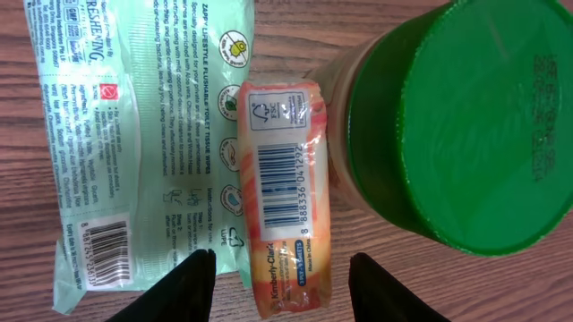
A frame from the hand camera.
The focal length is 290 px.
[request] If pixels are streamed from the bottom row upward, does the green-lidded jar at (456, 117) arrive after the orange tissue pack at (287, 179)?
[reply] yes
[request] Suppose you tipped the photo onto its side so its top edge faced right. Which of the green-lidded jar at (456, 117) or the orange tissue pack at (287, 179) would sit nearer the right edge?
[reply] the green-lidded jar
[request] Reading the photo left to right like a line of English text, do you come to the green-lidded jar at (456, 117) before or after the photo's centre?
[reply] after
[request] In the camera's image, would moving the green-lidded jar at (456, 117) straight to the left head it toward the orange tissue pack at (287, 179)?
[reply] yes
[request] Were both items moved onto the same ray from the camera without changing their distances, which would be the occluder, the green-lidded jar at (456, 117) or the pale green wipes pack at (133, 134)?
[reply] the green-lidded jar
